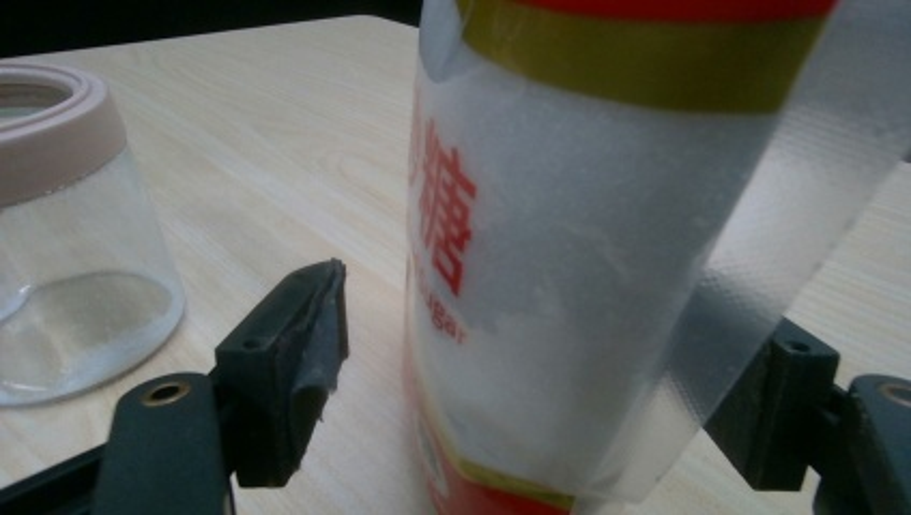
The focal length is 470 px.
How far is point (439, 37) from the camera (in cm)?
6.6
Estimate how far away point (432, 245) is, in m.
0.08
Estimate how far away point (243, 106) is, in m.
0.40
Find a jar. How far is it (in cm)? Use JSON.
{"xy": [65, 226], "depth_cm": 13.6}
